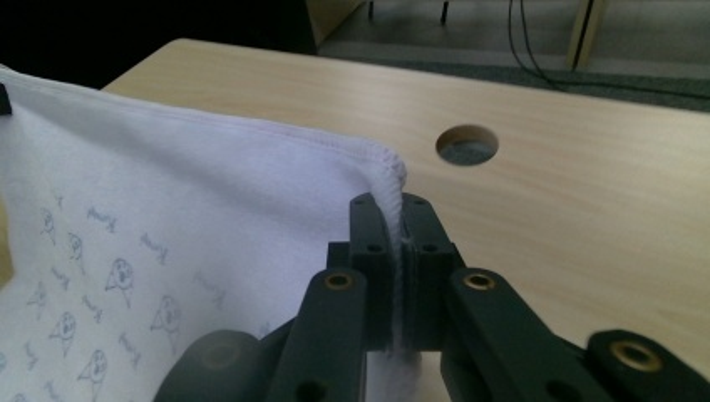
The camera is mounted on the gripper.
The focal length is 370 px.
Say which is more distant from the camera: point 188,159 or point 422,86.
Point 422,86.

In this picture, how far from the camera is point 409,41? Round it.
171cm.

More than 30cm between the camera and point 650,268?
No.

